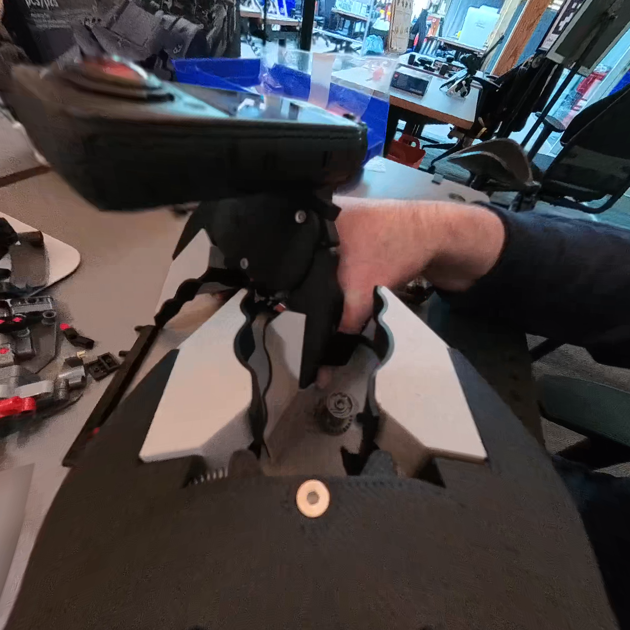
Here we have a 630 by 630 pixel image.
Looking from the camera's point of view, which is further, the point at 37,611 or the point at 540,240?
the point at 540,240

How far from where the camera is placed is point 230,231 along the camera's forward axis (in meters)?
0.15

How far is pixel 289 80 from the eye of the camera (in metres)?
0.50

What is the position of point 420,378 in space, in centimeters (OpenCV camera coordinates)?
(3.2, 1.9, 7.9)

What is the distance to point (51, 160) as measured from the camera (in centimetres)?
6.2

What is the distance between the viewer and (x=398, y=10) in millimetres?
1476

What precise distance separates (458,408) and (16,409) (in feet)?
0.73

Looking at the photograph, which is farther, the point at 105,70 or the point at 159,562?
the point at 105,70

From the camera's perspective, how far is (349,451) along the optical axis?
0.620 feet

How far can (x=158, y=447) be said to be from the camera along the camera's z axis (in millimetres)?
61

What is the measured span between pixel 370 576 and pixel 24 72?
0.13 metres

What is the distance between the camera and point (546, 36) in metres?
1.72

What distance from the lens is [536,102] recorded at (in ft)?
6.99

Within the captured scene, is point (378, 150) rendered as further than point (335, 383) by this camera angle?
Yes

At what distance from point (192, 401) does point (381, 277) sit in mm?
126

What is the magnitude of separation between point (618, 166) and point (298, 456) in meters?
2.27

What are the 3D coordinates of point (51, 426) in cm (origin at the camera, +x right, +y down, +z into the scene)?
(-16.8, 7.1, 16.8)
